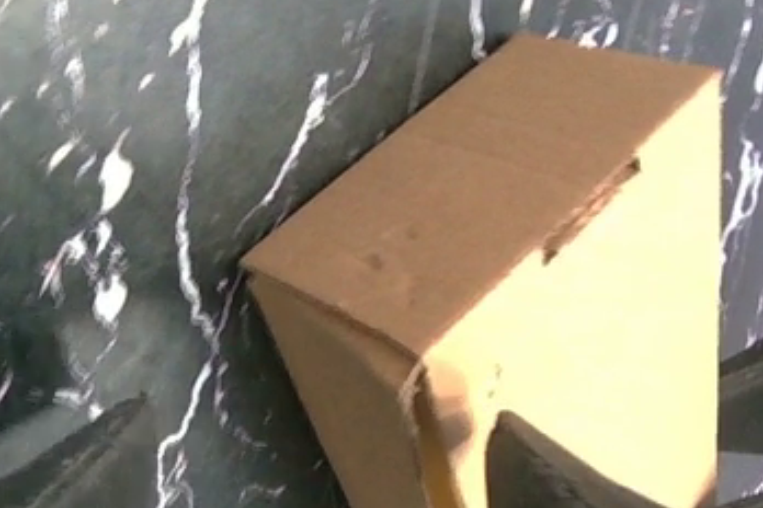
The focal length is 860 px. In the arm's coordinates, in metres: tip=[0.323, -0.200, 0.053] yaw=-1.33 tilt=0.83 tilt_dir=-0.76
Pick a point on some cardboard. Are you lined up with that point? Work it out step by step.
Cardboard: at (514, 257)
Going straight down, the gripper lands at: (198, 352)
Gap right in the picture ≈ 0.032 m
Gap up in the picture ≈ 0.027 m
Picture right, in the arm's axes = (cos(yaw), sin(yaw)) = (cos(-1.33), sin(-1.33)) = (0.238, -0.971)
Picture up, in the arm's axes = (-sin(yaw), cos(yaw)) = (0.971, 0.238)
Move = gap right * picture right + gap up * picture up = 0.032 * (0.238, -0.971) + 0.027 * (0.971, 0.238) = (0.034, -0.025) m
Goal = tip + move = (0.323, -0.200) + (0.034, -0.025) = (0.357, -0.225) m
Distance to move = sqrt(0.034^2 + (-0.025)^2) = 0.042 m
Lined up (within 0.02 m)? 0.042 >= 0.02, so no
